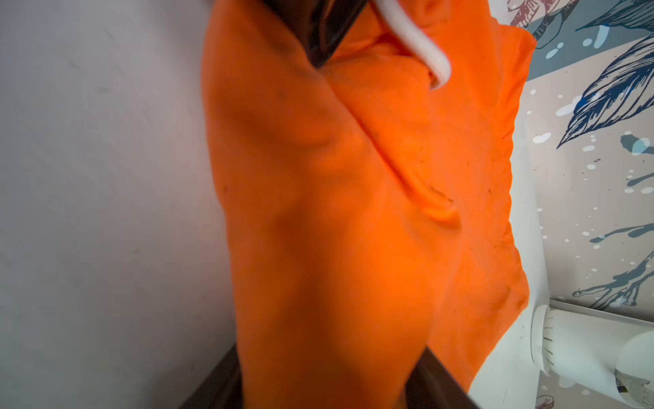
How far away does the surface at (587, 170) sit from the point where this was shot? 0.456 m
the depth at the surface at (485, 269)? 0.218 m
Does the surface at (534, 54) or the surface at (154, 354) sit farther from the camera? the surface at (534, 54)
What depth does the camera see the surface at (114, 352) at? 0.065 m
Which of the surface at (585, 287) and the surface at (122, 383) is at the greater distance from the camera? the surface at (585, 287)
